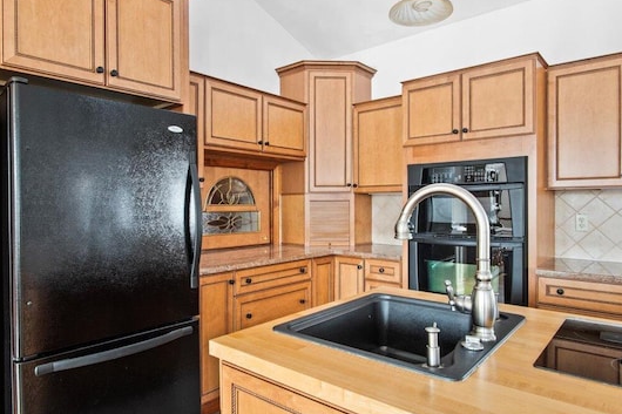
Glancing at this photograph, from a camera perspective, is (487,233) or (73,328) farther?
(73,328)

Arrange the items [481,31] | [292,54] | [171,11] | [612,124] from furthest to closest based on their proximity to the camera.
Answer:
[292,54] → [481,31] → [612,124] → [171,11]

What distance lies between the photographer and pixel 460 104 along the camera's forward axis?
284 cm

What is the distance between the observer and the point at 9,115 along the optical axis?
1.44m

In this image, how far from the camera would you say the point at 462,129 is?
2820mm

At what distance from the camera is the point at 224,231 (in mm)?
3260

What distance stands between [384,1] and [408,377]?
10.0 ft

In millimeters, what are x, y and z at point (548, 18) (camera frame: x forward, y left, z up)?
(2964, -1640, 1308)

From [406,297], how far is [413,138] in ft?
5.78

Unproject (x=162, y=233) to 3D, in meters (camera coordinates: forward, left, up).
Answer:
(1.84, 0.66, -0.12)

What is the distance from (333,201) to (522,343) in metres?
2.56

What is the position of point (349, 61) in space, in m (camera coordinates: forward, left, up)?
(3.55, -0.32, 1.23)

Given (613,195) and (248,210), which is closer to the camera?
(613,195)

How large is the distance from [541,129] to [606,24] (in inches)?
34.0

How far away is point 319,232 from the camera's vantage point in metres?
3.56

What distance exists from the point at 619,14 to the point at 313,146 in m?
2.20

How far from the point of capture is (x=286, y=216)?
12.0ft

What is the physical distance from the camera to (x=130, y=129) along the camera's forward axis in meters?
1.75

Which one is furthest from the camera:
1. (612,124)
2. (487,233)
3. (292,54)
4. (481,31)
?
(292,54)

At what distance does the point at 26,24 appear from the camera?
1.59 meters

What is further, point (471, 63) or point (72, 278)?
point (471, 63)

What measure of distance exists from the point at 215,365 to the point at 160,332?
705 mm

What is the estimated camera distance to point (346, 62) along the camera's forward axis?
3.50 metres
